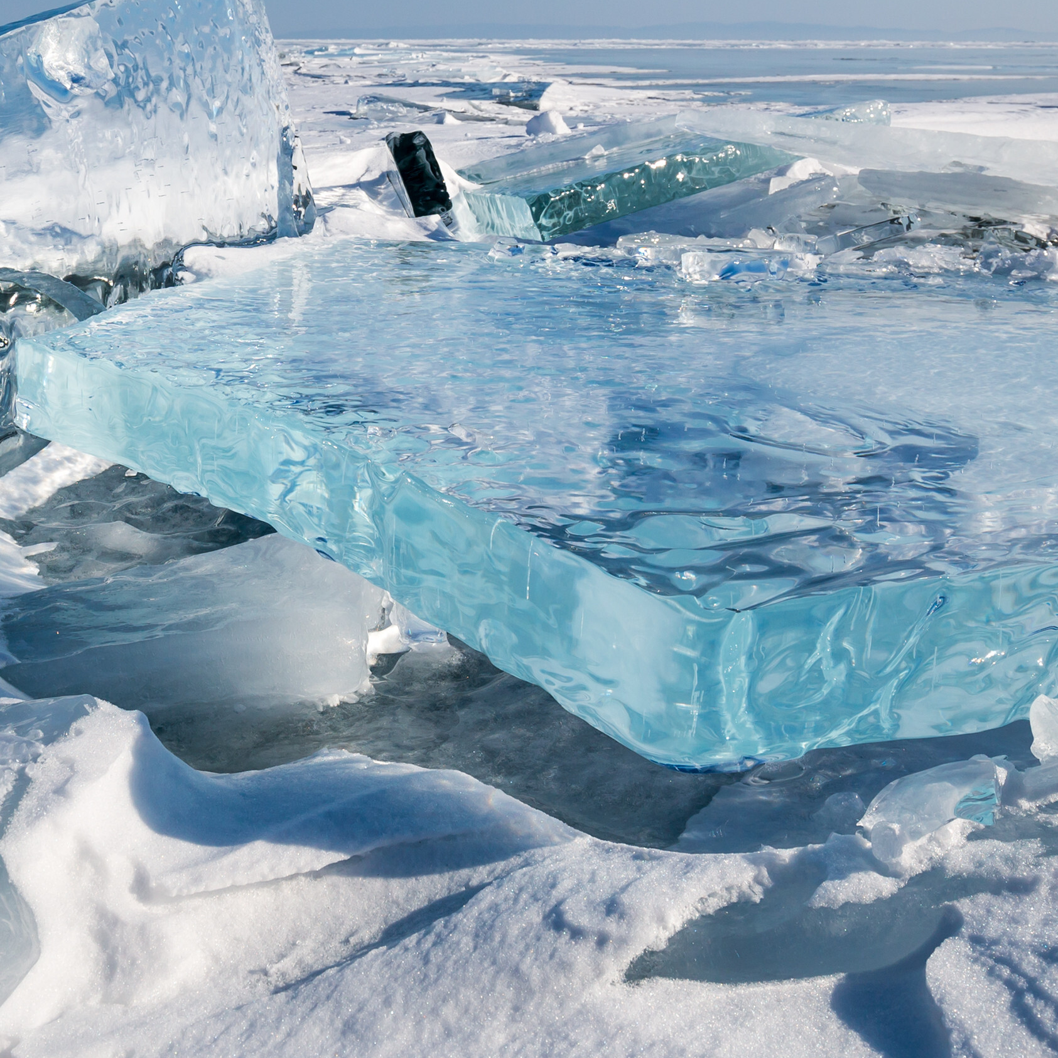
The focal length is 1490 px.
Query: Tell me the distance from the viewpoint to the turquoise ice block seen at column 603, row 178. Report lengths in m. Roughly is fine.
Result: 3.7
